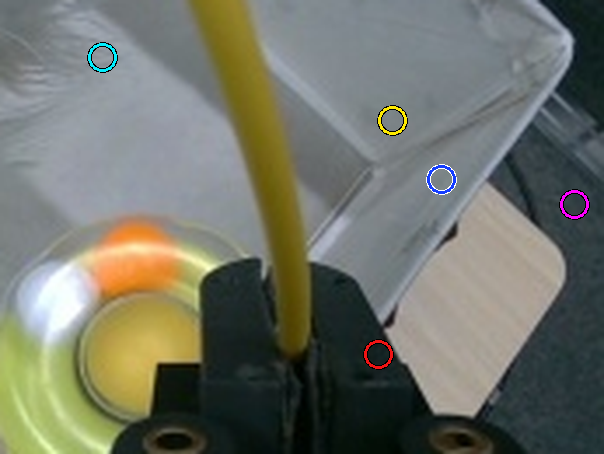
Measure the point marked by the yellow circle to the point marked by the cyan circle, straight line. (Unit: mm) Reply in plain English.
About 194 millimetres.
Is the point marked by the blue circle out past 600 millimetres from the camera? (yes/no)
no
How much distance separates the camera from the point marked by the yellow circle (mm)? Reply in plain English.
501 millimetres from the camera.
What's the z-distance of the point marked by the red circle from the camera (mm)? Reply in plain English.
Somewhere near 87 millimetres.
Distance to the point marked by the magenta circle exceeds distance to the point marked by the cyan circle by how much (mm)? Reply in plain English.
The gap is 868 millimetres.
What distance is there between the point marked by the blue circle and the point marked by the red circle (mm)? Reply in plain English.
They're about 309 millimetres apart.
